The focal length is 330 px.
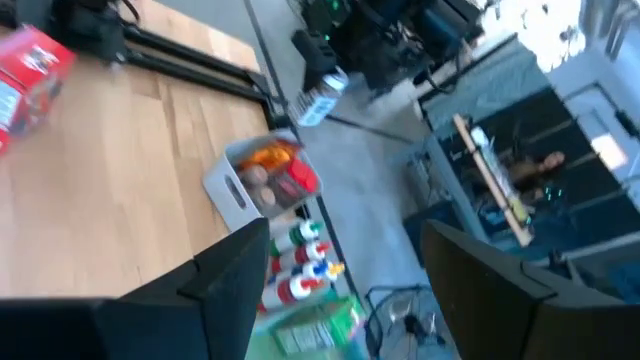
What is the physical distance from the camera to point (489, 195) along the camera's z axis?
3077mm

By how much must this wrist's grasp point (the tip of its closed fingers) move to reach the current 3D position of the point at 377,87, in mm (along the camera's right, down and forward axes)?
(69, -143, 333)

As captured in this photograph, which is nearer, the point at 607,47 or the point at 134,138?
the point at 134,138

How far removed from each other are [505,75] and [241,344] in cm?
482.4

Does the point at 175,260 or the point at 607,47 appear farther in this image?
the point at 607,47

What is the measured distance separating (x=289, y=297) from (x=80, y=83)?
0.420 meters

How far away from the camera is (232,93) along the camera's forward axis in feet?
2.249

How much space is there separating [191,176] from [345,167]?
7.293ft

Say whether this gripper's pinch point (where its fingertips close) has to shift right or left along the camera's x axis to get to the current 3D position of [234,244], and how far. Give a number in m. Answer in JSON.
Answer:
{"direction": "left", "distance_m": 0.032}

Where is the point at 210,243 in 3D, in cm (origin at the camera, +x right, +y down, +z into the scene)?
(-16.2, 9.7, 48.7)

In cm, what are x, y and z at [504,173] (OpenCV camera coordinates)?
(163.3, -4.6, 284.1)

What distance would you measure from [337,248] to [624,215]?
293.5 cm

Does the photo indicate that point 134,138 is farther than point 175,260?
Yes

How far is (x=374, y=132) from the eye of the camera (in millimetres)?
3565

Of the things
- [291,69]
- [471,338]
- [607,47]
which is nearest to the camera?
[471,338]

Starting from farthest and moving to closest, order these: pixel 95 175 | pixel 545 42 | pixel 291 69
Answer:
pixel 545 42
pixel 291 69
pixel 95 175

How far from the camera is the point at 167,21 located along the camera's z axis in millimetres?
638

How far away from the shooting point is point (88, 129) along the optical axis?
0.430m

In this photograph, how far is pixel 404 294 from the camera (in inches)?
75.73

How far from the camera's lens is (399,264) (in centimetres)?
258.3

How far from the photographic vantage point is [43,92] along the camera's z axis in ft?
1.046

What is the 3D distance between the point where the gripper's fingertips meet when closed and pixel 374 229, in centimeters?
252.6

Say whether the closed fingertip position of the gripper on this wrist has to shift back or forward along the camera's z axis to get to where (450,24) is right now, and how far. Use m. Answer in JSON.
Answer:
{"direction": "forward", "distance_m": 0.281}

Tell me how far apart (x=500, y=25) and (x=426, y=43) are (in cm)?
449.2

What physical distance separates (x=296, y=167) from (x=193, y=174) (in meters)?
0.175

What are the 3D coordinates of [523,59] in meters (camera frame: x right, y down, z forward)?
(2.512, -1.462, 3.952)

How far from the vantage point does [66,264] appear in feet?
1.133
